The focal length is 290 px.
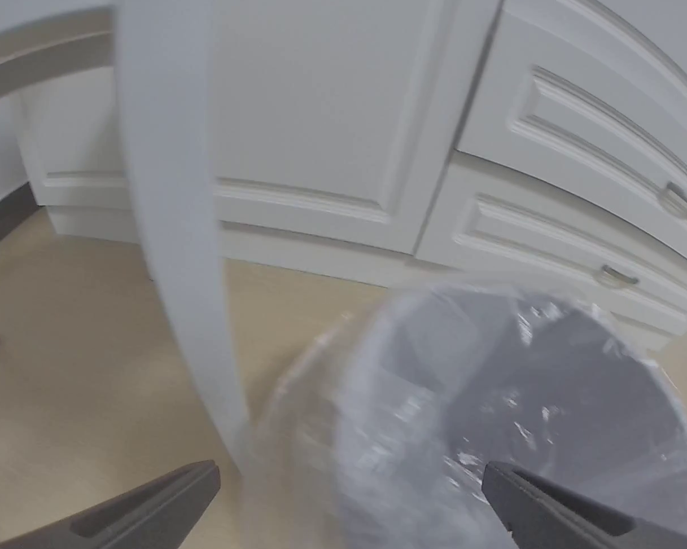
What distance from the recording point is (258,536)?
207mm

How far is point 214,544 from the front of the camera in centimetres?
19.1

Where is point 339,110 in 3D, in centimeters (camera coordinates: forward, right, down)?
(35.5, -0.5, -21.0)

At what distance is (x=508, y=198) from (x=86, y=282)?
71.3cm

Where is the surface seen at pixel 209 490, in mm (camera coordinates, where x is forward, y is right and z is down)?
(76, -46, 70)

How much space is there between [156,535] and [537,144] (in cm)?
47.5

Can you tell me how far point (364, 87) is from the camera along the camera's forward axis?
335 mm

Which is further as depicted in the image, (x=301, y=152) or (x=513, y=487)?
(x=301, y=152)

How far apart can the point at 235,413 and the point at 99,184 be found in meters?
0.54

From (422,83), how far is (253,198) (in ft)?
0.93

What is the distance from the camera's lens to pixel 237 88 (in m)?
0.34

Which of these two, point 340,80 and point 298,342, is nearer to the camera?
point 340,80

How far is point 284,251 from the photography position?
50.8 cm

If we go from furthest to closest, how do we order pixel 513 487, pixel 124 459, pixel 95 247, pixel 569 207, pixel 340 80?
1. pixel 95 247
2. pixel 569 207
3. pixel 340 80
4. pixel 124 459
5. pixel 513 487

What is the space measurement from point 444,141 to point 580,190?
0.21 m

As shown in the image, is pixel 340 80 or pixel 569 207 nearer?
pixel 340 80

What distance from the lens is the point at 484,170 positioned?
37.3cm

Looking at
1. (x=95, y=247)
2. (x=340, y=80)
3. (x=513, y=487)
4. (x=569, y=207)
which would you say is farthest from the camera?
(x=95, y=247)

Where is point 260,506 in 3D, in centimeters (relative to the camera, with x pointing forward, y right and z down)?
(23.0, -8.6, 23.0)

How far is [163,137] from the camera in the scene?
0.226ft

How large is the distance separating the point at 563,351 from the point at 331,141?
0.35 meters

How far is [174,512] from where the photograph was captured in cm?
5.6

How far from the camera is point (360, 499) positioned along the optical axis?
88mm
